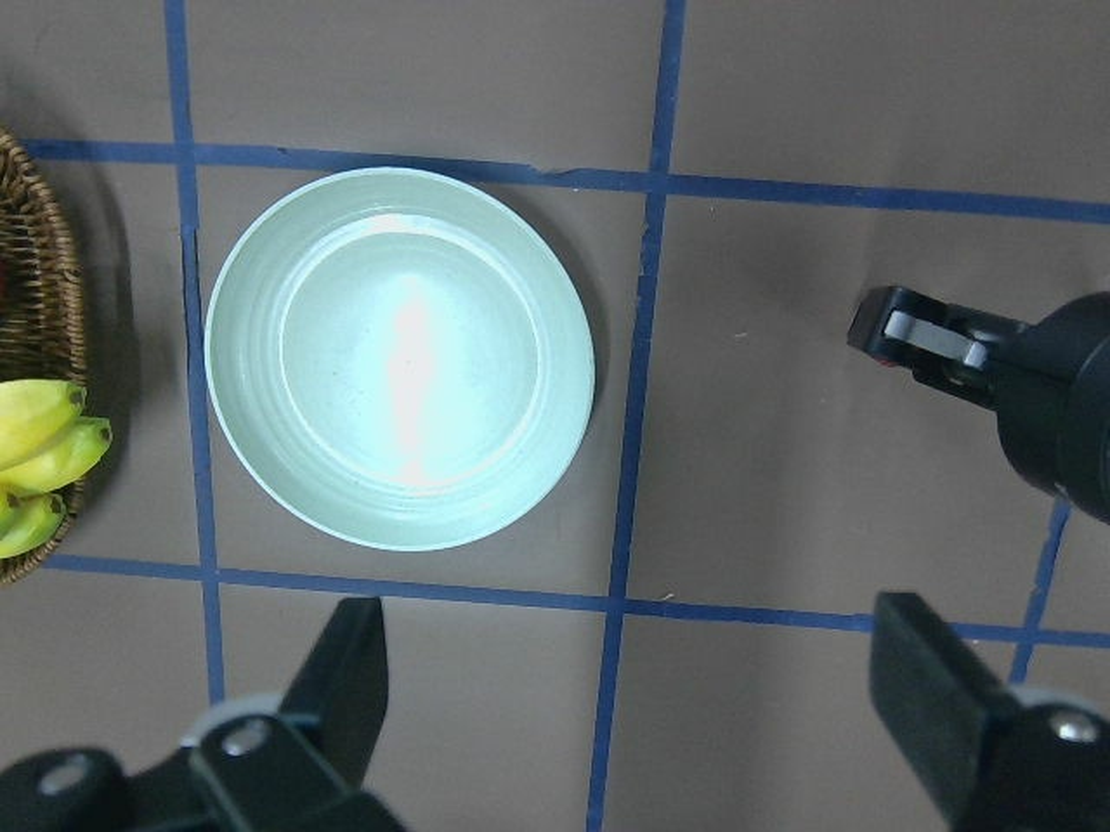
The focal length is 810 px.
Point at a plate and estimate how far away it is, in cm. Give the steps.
Position in the image: (399, 347)
Edges: (207, 359), (592, 359)
Apparent size = 592 - 207 = 385 px
Actual size: about 19.3 cm
Depth = focal length * actual size / apparent size = 810 * 19.3 / 385 = 40.6 cm
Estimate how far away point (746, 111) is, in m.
0.39
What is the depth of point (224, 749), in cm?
9.7
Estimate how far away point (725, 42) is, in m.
0.38
